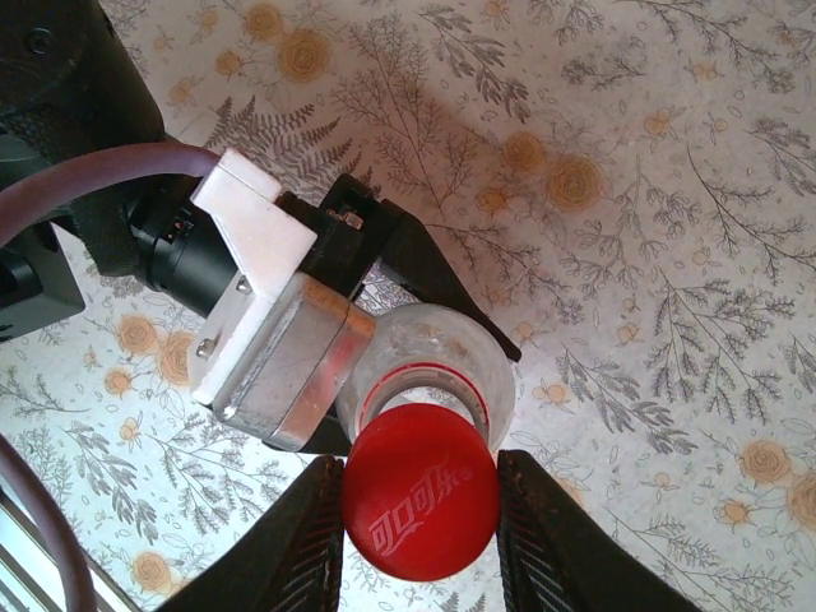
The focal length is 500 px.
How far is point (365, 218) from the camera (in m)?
0.184
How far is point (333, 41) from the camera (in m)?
0.358
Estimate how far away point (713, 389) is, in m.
0.323
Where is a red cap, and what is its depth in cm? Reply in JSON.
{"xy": [420, 495], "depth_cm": 9.0}
